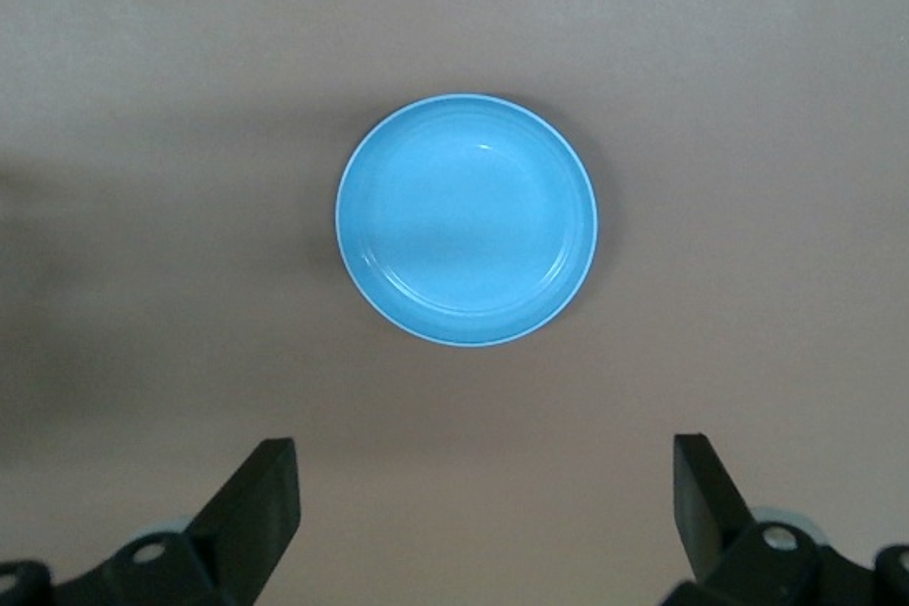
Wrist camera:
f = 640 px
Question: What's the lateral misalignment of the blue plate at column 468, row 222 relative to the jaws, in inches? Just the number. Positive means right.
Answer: -1.3

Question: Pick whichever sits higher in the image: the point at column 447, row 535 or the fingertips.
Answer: the fingertips

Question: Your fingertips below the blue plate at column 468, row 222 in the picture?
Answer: yes

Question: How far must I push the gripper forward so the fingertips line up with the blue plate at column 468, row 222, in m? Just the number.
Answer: 0.340

